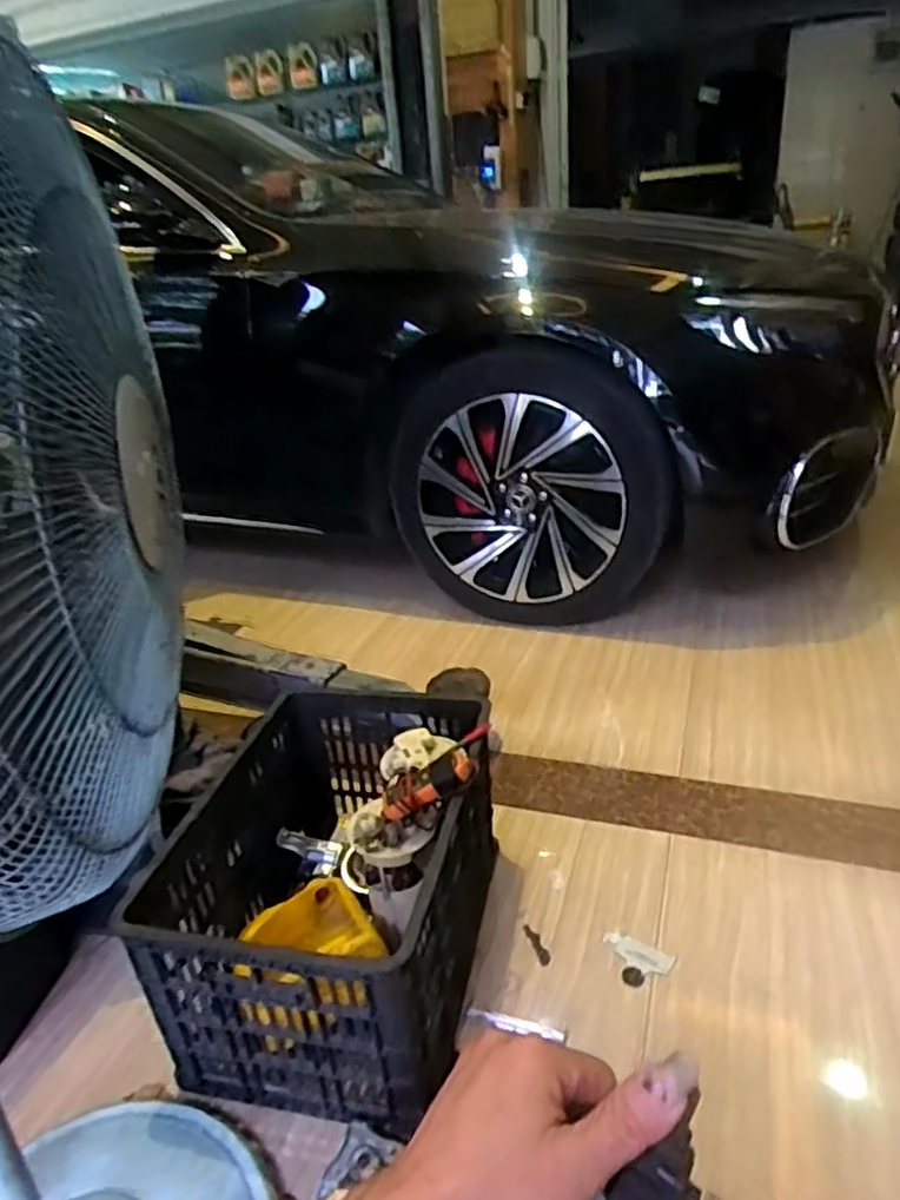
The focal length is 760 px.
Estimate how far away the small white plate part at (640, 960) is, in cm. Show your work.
Edge pixels: (603, 939), (672, 970)
Actual span ≈ 10.4 cm
Span in the image = √((672 - 603)² + (970 - 939)²) = 76 px
Distance = focal length × actual span / span in the image = 760 × 10.4 / 76 = 104.0 cm
